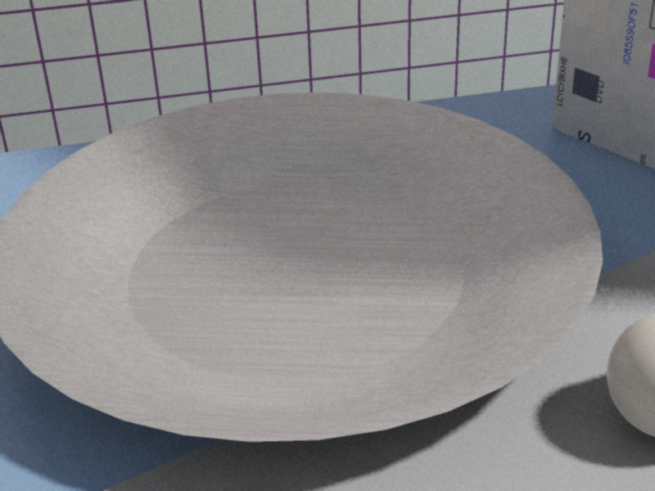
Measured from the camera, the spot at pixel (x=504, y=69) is 27.6 inches away.
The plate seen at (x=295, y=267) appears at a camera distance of 14.1 inches.
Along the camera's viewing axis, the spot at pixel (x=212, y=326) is 13.1 inches out.
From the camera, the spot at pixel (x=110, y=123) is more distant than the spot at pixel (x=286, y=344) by 13.4 inches.
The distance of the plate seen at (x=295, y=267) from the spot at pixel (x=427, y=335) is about 2.2 inches.
